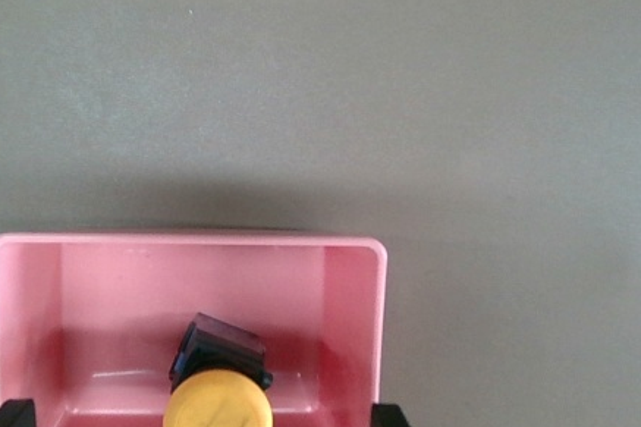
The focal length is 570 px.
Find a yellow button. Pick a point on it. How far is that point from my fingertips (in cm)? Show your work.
Where the fingertips would meet: pixel (208, 417), depth: about 16.4 cm
Yellow button: pixel (217, 417), depth: about 20.1 cm
Forward = object depth - fingertip depth = 20.1 - 16.4 = 3.7 cm
Right of the fingertips: about 0.1 cm
Down from the fingertips: about 1.4 cm
Distance = sqrt(forward^2 + right^2 + down^2) = sqrt(3.7^2 + 0.1^2 + 1.4^2) = 4.0 cm
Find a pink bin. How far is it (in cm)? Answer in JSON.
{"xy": [90, 310], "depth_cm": 27.6}
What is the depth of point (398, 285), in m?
0.286
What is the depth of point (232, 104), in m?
0.271
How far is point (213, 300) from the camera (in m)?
0.280
